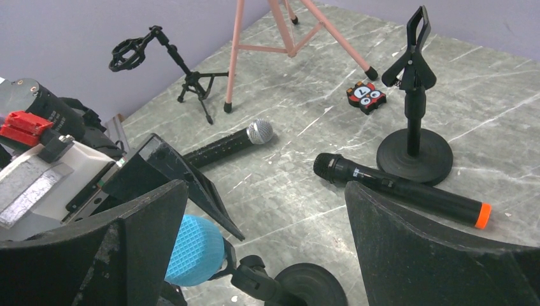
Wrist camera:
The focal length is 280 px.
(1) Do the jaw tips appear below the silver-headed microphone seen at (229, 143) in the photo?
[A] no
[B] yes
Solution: [B]
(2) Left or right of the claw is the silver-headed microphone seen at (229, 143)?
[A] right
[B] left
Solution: [B]
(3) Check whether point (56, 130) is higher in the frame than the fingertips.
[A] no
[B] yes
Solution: [B]
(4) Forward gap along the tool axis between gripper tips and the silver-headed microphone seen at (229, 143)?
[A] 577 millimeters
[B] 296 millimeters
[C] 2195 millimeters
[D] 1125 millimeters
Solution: [B]
